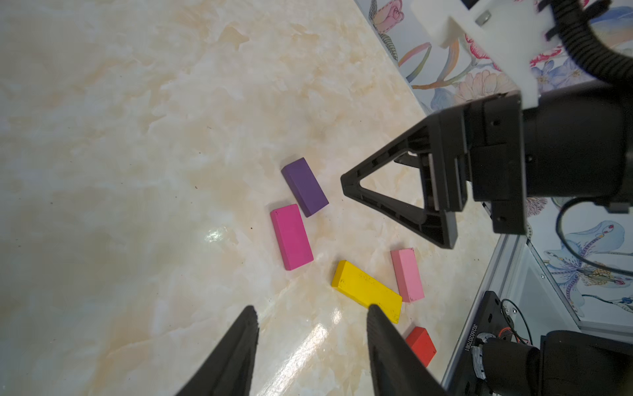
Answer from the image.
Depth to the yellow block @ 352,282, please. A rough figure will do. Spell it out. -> ten inches
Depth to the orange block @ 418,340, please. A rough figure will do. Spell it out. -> eleven inches
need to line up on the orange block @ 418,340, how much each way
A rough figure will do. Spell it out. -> right five inches / down seven inches
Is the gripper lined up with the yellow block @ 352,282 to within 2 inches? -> no
